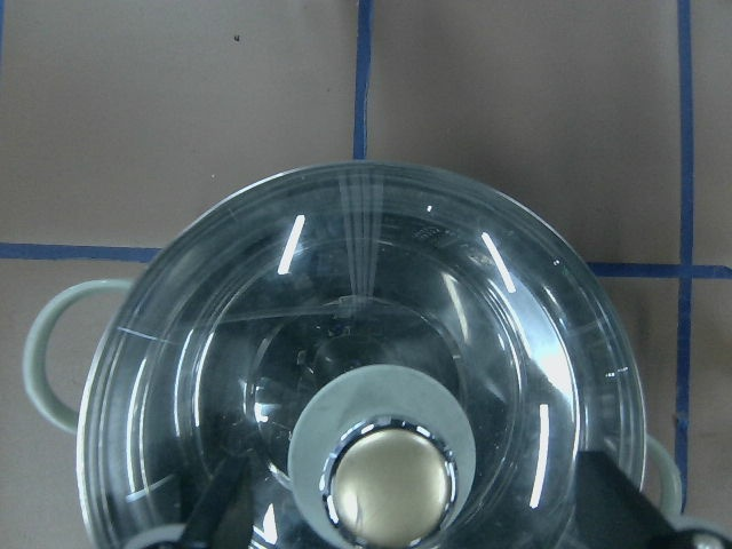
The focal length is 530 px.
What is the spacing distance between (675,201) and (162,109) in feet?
1.180

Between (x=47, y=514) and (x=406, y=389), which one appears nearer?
(x=406, y=389)

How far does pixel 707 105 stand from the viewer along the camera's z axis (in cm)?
38.0

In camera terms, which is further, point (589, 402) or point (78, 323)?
point (78, 323)

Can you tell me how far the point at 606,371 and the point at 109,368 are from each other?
214 millimetres

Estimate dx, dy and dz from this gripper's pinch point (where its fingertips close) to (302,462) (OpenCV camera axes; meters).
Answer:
(-0.033, 0.000, 0.002)

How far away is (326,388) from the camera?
0.169 m

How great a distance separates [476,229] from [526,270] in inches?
1.18

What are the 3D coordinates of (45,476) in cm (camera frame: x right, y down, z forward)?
(-21.0, 13.1, 33.9)

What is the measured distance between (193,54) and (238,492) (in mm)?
308

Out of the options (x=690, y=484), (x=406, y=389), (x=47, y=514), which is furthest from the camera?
(x=690, y=484)

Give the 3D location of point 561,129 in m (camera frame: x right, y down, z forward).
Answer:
(0.133, -0.101, 0.370)

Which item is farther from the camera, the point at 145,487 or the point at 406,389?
the point at 145,487

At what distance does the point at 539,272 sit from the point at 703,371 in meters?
0.224

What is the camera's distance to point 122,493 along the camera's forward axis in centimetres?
22.0

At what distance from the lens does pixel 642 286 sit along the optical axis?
374 millimetres

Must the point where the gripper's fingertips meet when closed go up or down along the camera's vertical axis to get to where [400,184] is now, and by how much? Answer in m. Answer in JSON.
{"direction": "up", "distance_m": 0.097}

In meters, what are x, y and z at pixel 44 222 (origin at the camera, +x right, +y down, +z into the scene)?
(-0.211, -0.033, 0.341)

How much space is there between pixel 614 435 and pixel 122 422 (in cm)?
21.3

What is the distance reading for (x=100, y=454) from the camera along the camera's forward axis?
0.217 meters

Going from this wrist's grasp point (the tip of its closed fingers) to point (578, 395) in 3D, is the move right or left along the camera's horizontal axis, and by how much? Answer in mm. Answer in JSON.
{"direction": "right", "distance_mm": 84}

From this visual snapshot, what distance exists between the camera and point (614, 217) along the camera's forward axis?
37.3 cm

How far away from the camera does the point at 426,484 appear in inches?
5.93

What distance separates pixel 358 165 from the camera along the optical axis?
0.739 feet

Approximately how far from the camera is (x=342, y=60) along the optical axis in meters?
0.358

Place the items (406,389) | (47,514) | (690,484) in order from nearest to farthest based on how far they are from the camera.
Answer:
1. (406,389)
2. (47,514)
3. (690,484)

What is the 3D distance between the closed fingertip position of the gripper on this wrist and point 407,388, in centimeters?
2.4
